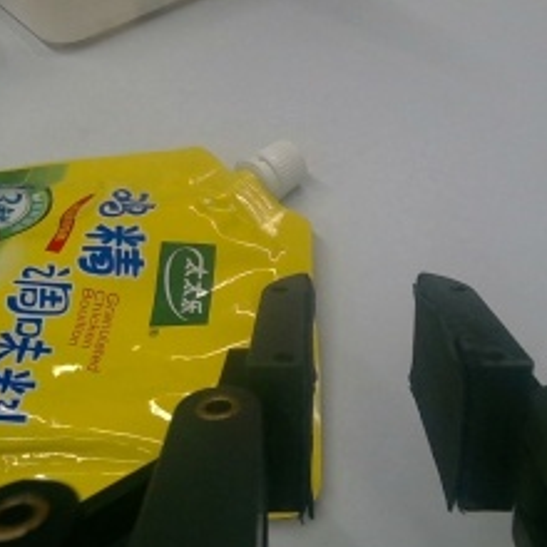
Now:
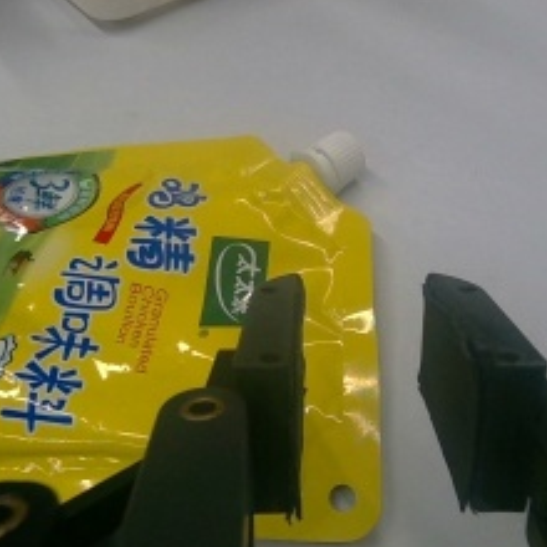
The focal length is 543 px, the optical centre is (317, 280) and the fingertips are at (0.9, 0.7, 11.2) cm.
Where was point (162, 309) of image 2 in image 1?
[114, 312]
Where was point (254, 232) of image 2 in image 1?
[201, 237]
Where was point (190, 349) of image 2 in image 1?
[141, 348]
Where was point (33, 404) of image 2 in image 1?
out of view
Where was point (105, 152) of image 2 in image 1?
[58, 167]
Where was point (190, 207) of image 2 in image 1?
[139, 215]
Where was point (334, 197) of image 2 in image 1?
[277, 202]
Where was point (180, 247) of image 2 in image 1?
[130, 253]
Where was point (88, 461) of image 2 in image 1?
[42, 456]
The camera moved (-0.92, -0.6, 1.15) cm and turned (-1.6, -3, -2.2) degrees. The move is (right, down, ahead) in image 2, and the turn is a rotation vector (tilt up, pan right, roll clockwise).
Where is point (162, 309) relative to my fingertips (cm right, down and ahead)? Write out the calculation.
In image 1: (114, 312)
Lens distortion: small
Without the rotation = (114, 312) rotated by (1.6, 3, 2.2) degrees = (145, 289)
Parallax in y = 289 - 309 = -20 px
Pixels from centre = 289 - 280 = 9 px
Depth = (focal length × move down - pixels from centre × move ahead) / parallax = (543 × (-0.6) - 9 × 1.15) / (-20) = (-325.8 - 10.35) / (-20) = -336.15 / (-20) = 16.8 cm
Right of the camera = (x - centre x) × depth / focal length = (162 - 317) × 16.8 / 543 = -4.8 cm
Down from the camera = (y - centre y) × depth / focal length = (309 - 280) × 16.8 / 543 = 0.9 cm
From the fingertips = (right, down, depth) - fingertips = (-4.8, 0.9, 16.8) - (0.9, 0.7, 11.2) = (-5.7, 0.2, 5.6) cm
Would closing now pinch that exact spot? no
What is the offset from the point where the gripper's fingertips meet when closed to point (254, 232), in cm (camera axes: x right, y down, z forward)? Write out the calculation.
In image 1: (201, 237)
Lens distortion: small
Without the rotation = (201, 237) rotated by (1.6, 3, 2.2) degrees = (232, 218)
Parallax in x = 232 - 254 = -22 px
Pixels from centre = 232 - 317 = -85 px
Depth = (focal length × move right - pixels from centre × move ahead) / parallax = (543 × (-0.92) - (-85) × 1.15) / (-22) = (-499.56 - (-97.75)) / (-22) = -401.81 / (-22) = 18.3 cm
Right of the camera = (x - centre x) × depth / focal length = (254 - 317) × 18.3 / 543 = -2.1 cm
Down from the camera = (y - centre y) × depth / focal length = (232 - 280) × 18.3 / 543 = -1.6 cm
From the fingertips = (right, down, depth) - fingertips = (-2.1, -1.6, 18.3) - (0.9, 0.7, 11.2) = (-3.0, -2.3, 7.1) cm
Would closing now pinch that exact spot? no
